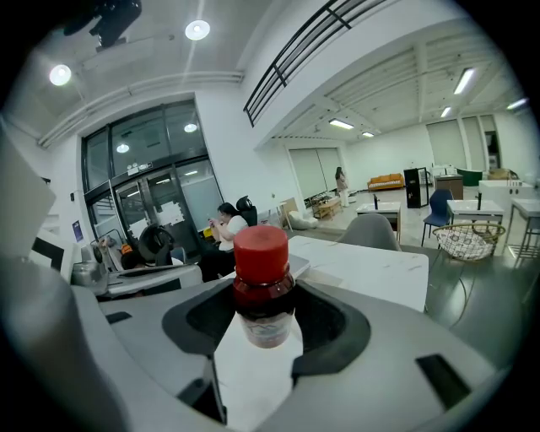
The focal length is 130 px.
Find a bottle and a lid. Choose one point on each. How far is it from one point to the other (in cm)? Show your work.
Bottle: at (263, 283), depth ≈ 6.2 cm
Lid: at (267, 258), depth ≈ 5.8 cm
Offset across the image ≈ 1.5 cm
Depth offset = 6.2 − 5.8 = 0.4 cm
Straight-line distance = √(offset across the image² + depth offset²) = √(1.5² + 0.4²) = 1.6 cm
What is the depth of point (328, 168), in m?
4.76
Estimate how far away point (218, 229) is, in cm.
136.9
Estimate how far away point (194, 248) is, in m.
2.81
